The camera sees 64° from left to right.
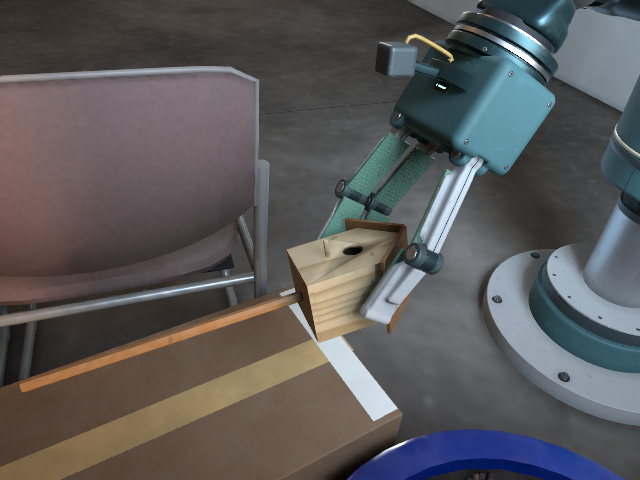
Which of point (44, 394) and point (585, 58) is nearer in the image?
point (44, 394)

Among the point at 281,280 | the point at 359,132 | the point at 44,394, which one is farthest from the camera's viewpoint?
the point at 359,132

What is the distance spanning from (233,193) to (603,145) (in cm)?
205.3

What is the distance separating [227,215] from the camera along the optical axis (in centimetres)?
72.3

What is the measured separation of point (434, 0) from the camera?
3782 millimetres

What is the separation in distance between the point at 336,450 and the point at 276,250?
913mm

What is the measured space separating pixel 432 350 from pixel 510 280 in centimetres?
33.1

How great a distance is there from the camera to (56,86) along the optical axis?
52.3 cm

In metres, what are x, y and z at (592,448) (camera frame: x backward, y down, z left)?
(-1.056, 0.431, -0.564)

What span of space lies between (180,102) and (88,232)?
21.0cm

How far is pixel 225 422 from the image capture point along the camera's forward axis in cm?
65.4

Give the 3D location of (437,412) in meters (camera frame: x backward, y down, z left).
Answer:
(-1.101, 0.372, -0.254)

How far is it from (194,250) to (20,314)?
0.266 m

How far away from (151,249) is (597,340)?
97.9cm

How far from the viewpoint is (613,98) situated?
254.0cm

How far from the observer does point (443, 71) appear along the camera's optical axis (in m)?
0.397

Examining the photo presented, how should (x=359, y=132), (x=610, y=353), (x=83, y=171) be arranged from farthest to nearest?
(x=359, y=132) → (x=610, y=353) → (x=83, y=171)

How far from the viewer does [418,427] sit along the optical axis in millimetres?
1070

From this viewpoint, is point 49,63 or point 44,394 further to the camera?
point 49,63

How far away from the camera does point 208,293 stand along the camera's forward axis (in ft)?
4.418

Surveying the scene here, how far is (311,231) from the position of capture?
1591 millimetres

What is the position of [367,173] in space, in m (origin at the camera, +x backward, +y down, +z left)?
(-0.486, -0.063, -0.045)

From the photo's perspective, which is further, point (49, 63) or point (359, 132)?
point (49, 63)
